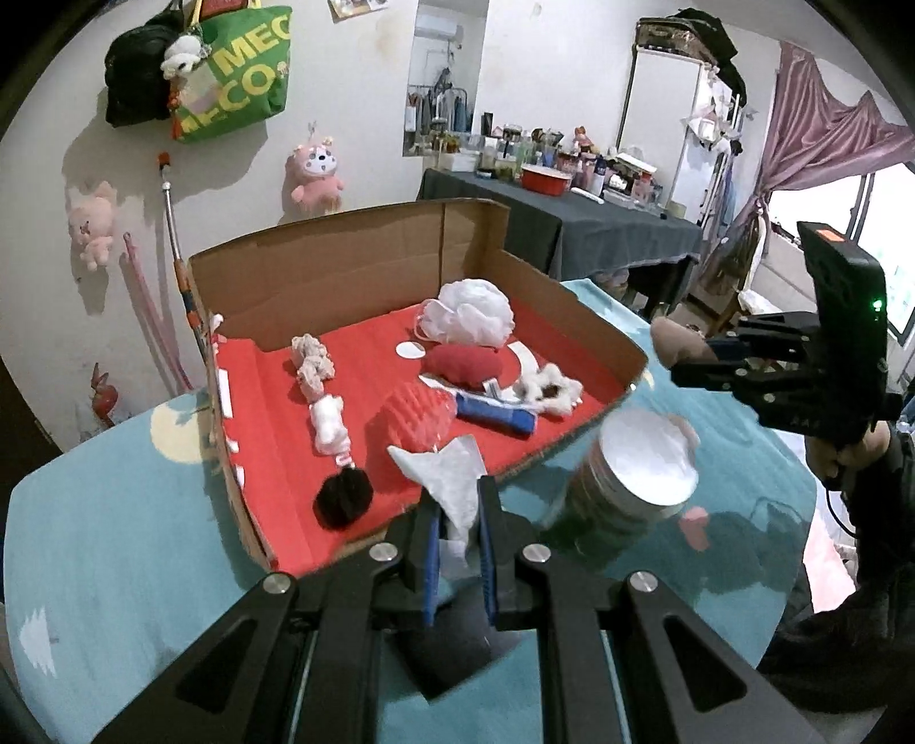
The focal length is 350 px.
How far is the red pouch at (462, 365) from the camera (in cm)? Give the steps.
Real size ≈ 7.9 cm
Edges: (422, 358), (502, 373)
Size in the image = √((502 − 422)² + (373 − 358)²) = 81 px
Depth = focal length × real size ÷ size in the image = 350 × 7.9 ÷ 81 = 34.1 cm
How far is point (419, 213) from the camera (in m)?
0.350
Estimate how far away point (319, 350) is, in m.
0.308
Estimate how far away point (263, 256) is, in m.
0.278
